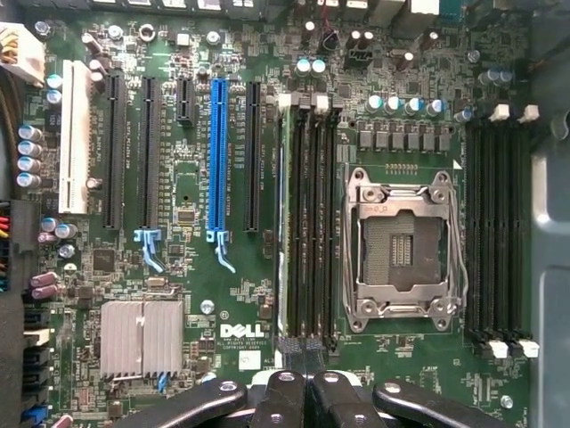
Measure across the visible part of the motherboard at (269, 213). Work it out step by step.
Real size ≈ 30.8 cm
Edges: (41, 213), (527, 213)
Apparent size = 527 − 41 = 486 px
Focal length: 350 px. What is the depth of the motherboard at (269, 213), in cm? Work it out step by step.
Depth = focal length × real size / apparent size = 350 × 30.8 / 486 = 22.2 cm
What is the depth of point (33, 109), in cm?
20.7
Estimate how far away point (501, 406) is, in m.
0.231
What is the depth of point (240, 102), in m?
0.219
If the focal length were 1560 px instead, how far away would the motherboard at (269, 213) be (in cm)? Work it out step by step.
Depth = focal length × real size / apparent size = 1560 × 30.8 / 486 = 98.9 cm
